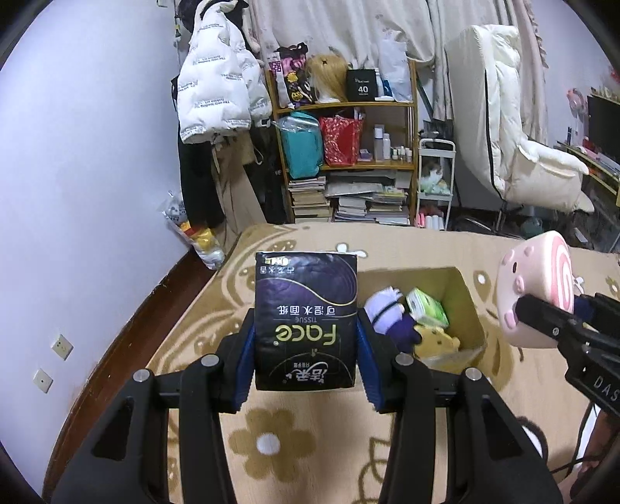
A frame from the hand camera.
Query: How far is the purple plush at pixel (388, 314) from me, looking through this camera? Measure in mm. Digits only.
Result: 320
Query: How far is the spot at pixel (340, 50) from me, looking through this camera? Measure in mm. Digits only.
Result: 913
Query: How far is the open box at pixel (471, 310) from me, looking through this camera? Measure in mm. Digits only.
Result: 267
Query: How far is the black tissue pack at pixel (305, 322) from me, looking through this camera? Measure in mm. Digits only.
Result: 89
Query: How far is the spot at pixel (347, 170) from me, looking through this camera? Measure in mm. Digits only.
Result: 1181
